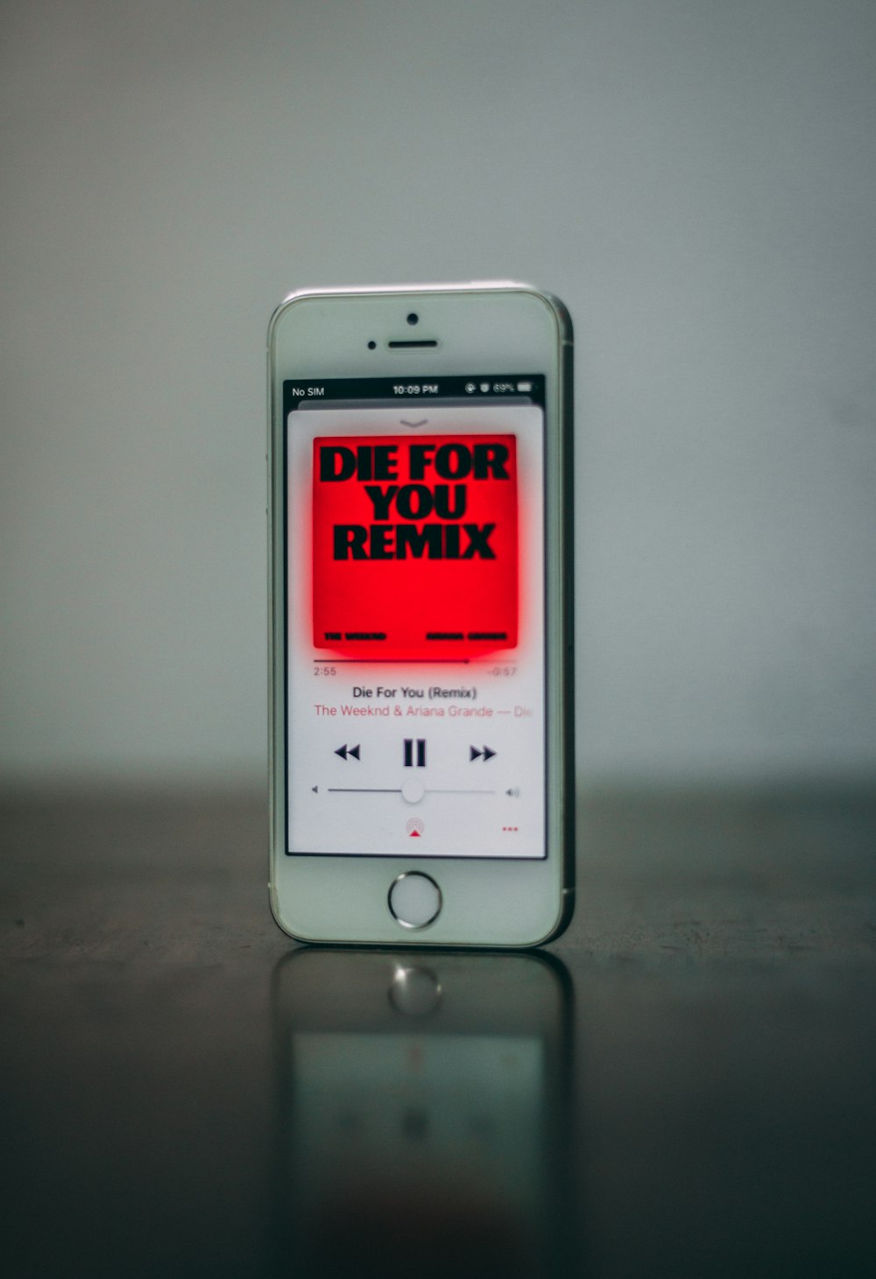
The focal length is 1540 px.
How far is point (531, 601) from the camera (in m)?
0.288
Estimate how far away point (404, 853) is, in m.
0.284
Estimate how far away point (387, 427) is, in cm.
29.6
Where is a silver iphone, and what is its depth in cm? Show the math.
Position in the image: (423, 616)
Endpoints: (418, 289), (423, 944)
Span in pixels = √((423 − 418)² + (944 − 289)²) = 655 px
Actual span ≈ 12.4 cm
Distance from the camera = focal length × actual span ÷ span in pixels = 1540 × 12.4 ÷ 655 = 29.2 cm
